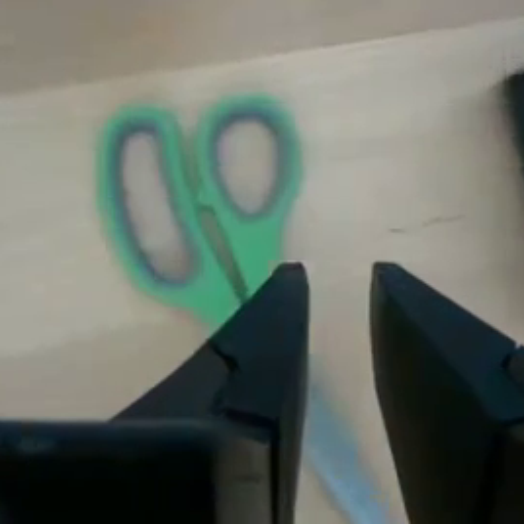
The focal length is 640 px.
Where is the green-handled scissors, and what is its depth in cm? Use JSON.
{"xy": [206, 294], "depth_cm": 23.2}
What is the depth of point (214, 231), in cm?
23.5
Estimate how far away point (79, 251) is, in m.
0.23
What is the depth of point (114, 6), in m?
0.24
